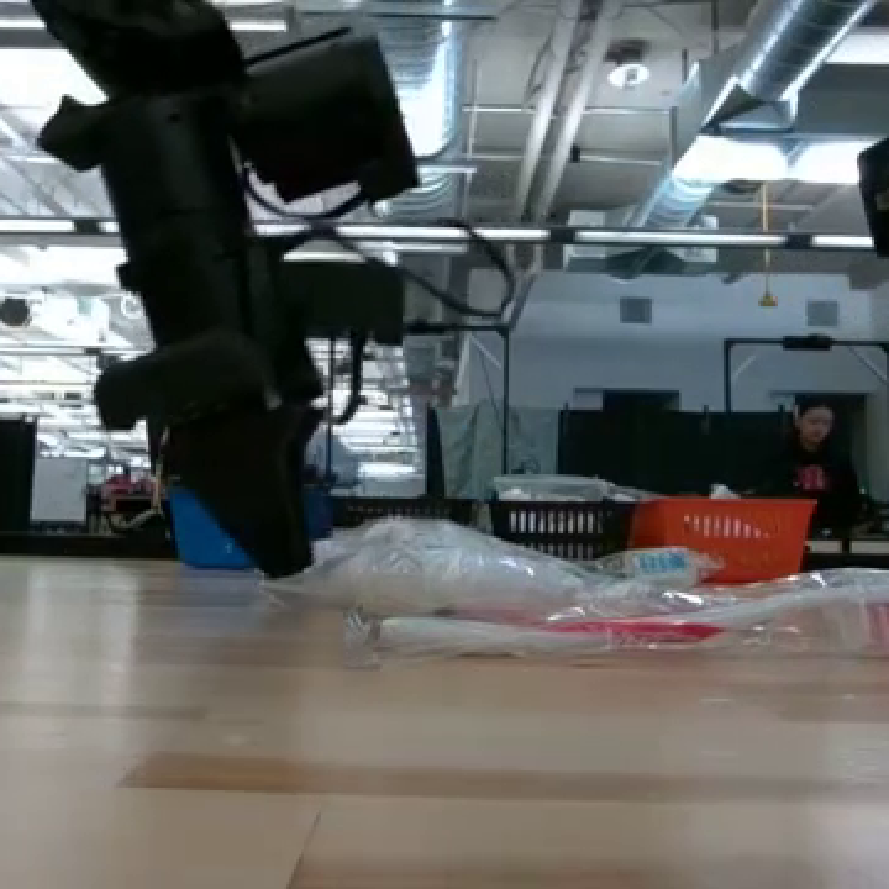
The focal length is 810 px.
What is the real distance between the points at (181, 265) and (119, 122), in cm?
6.2
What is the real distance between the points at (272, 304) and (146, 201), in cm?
6.5
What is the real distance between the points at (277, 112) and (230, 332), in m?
0.11
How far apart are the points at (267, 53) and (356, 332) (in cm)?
12.8
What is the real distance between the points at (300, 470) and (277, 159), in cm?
13.6
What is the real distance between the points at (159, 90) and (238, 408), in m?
0.16
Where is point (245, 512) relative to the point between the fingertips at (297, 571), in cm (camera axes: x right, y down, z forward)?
-1.6, -2.9, -3.1
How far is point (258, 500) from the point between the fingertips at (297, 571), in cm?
4.7
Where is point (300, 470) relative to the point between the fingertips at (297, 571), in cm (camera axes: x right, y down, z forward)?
-0.2, -4.4, 1.9
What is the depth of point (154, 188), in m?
0.32
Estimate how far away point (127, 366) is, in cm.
25.9
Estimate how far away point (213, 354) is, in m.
0.26
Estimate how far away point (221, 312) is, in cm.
32.4
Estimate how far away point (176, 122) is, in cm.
32.4
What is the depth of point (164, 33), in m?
0.32
